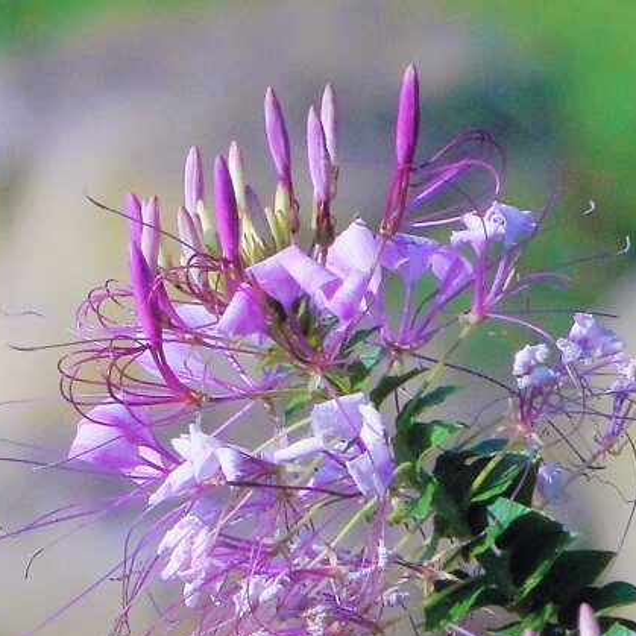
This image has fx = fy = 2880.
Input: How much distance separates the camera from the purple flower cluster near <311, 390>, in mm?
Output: 665 mm
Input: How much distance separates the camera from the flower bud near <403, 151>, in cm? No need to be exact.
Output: 67 cm
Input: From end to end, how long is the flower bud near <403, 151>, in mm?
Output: 39 mm
